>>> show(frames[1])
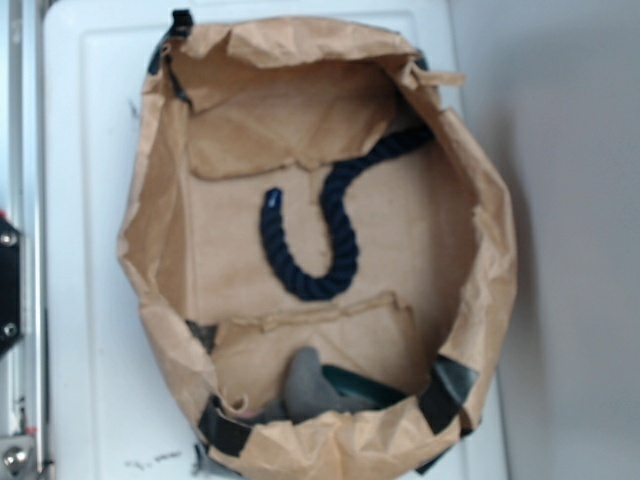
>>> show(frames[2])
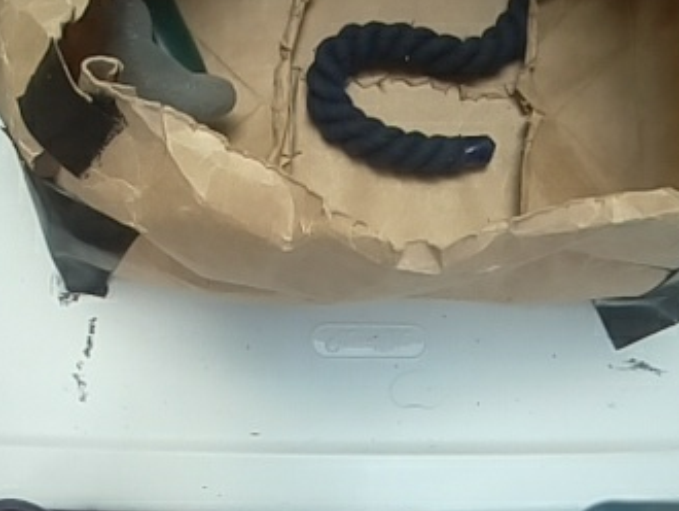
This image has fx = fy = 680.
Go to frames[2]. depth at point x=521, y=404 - 287 mm
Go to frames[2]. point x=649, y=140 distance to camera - 303 mm
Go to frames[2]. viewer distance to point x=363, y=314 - 291 mm
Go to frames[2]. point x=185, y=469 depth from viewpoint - 274 mm
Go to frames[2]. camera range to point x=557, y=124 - 306 mm
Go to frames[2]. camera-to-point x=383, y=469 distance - 278 mm
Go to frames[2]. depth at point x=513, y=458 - 282 mm
